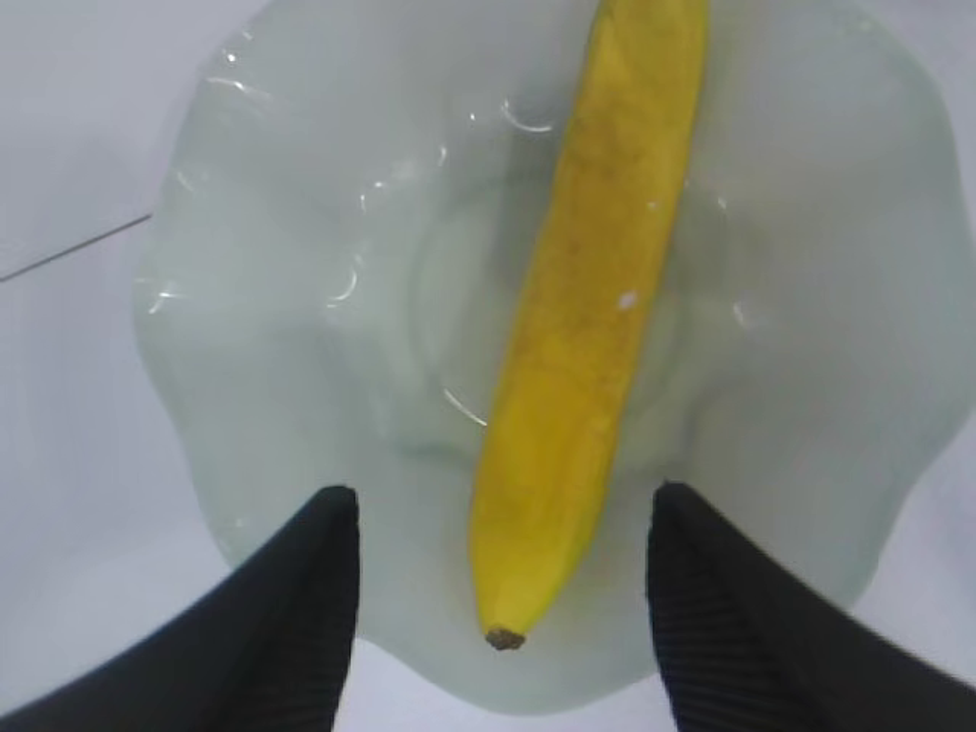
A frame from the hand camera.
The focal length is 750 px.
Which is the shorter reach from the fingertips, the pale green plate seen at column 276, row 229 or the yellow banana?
The yellow banana
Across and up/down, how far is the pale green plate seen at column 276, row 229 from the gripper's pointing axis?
7.0 cm to the left, 2.0 cm up
